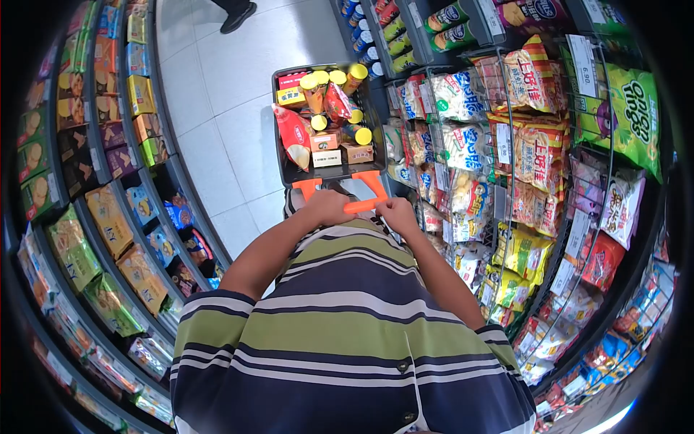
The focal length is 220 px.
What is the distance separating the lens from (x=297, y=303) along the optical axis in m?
0.27

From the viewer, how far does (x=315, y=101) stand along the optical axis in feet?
2.66

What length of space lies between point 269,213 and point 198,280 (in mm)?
654

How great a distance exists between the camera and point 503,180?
55.3 centimetres

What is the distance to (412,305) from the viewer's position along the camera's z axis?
272mm

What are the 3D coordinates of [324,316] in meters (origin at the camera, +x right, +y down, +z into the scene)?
(-0.025, 0.113, 0.238)

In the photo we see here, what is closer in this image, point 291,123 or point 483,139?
point 483,139

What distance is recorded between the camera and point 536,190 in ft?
1.45

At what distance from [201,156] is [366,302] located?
1417mm

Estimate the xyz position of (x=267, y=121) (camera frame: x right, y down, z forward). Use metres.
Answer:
(-0.479, -0.593, 1.201)

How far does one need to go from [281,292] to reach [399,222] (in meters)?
0.33

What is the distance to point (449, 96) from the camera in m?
0.57

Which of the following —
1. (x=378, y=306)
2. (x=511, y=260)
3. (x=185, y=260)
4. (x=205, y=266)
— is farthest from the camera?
(x=205, y=266)

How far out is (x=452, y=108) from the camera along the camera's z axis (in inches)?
23.32

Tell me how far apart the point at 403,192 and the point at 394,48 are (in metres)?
0.90

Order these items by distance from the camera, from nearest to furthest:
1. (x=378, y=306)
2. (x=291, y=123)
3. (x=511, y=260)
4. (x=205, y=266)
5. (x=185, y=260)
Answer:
(x=378, y=306)
(x=511, y=260)
(x=291, y=123)
(x=185, y=260)
(x=205, y=266)

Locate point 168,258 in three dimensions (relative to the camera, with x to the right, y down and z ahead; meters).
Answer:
(-0.901, 0.204, 0.850)

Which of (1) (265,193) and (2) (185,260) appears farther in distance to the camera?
(1) (265,193)

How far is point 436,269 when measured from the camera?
0.43 meters

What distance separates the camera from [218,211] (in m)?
1.33

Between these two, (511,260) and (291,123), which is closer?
(511,260)

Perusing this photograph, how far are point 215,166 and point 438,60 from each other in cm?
134.2

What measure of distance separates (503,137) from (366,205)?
40.0 cm
